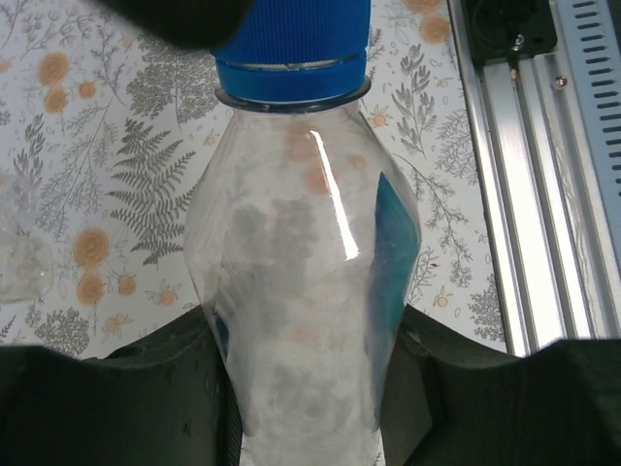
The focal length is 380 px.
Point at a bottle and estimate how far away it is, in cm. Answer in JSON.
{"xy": [303, 232], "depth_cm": 7.2}
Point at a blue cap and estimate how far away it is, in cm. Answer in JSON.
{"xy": [315, 34], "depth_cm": 6.0}
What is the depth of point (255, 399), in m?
0.096
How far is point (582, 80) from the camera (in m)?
0.328
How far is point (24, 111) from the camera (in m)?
0.418
